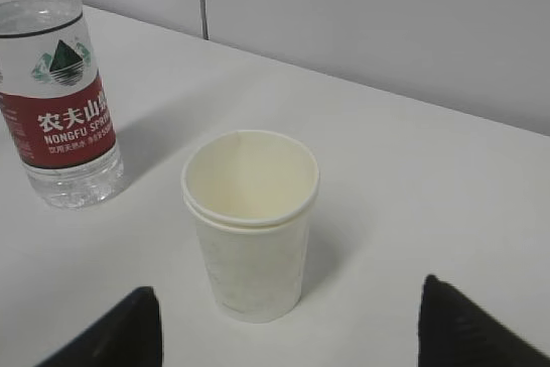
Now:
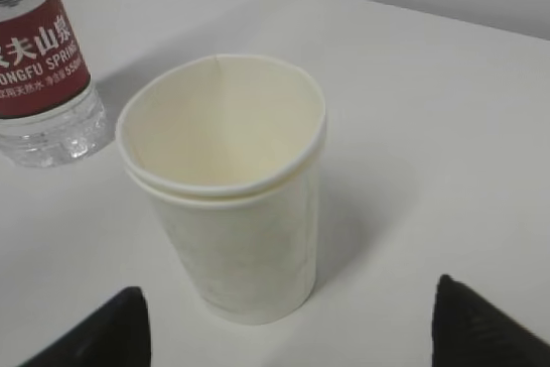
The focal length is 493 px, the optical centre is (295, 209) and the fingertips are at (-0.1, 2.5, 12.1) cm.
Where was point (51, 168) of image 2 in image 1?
[79, 209]
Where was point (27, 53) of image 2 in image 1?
[77, 120]
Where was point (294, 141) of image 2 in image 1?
[292, 191]
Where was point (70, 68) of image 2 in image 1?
[105, 130]
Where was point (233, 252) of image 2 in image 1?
[255, 265]
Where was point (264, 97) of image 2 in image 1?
[272, 159]
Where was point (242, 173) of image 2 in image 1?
[259, 211]
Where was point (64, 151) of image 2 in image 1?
[92, 195]
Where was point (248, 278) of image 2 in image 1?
[261, 285]
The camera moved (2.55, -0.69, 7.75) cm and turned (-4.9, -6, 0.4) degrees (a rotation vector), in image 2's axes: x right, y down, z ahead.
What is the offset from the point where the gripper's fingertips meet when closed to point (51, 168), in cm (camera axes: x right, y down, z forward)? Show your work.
Match in image 1: (79, 209)
Lens distortion: small
With the camera's turn undone = (79, 209) rotated by (4.9, 6, -0.4) degrees = (137, 169)
Parallax in x = 137 - 51 = 86 px
Pixels from centre = 137 - 295 = -158 px
Depth = (focal length * move right - pixels from centre * move ahead) / parallax = (493 * 2.55 - (-158) * 7.75) / 86 = (1257.15 - (-1224.5)) / 86 = 2481.65 / 86 = 28.9 cm
Right of the camera ≈ -14.1 cm
Down from the camera ≈ -2.3 cm
Offset = (right, down, depth) - fingertips = (-14.1, -2.3, 28.9) - (-0.1, 2.5, 12.1) = (-14.0, -4.8, 16.8) cm
Is that point where the fingertips would close? no
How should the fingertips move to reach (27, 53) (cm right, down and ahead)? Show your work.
Match in image 1: (77, 120)
Lens distortion: small
With the camera's turn undone = (77, 120) rotated by (4.9, 6, -0.4) degrees = (132, 81)
Parallax in x = 132 - 27 = 105 px
Pixels from centre = 132 - 295 = -163 px
Depth = (focal length * move right - pixels from centre * move ahead) / parallax = (493 * 2.55 - (-163) * 7.75) / 105 = (1257.15 - (-1263.25)) / 105 = 2520.4 / 105 = 24.0 cm
Right of the camera ≈ -12.9 cm
Down from the camera ≈ -7.5 cm
Offset = (right, down, depth) - fingertips = (-12.9, -7.5, 24.0) - (-0.1, 2.5, 12.1) = (-12.8, -10.0, 11.9) cm
Is that point where the fingertips would close? no
